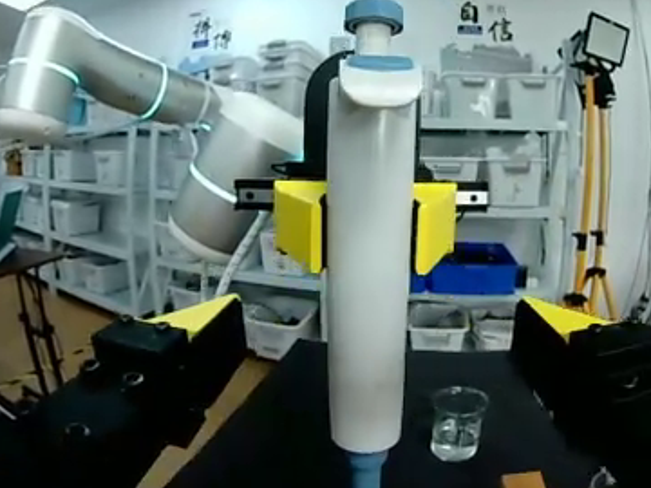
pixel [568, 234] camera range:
155cm
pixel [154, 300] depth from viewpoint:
236cm
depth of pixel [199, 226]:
37cm
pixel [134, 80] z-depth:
51cm
